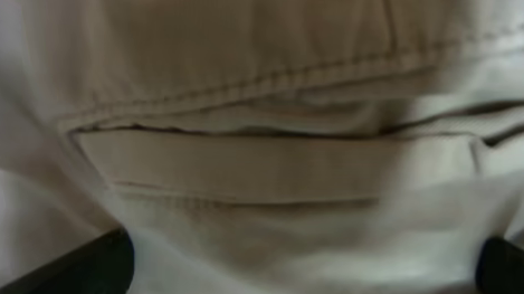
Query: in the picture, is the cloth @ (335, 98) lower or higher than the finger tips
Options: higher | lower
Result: higher
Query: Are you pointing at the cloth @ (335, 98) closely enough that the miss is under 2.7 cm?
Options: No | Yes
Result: No
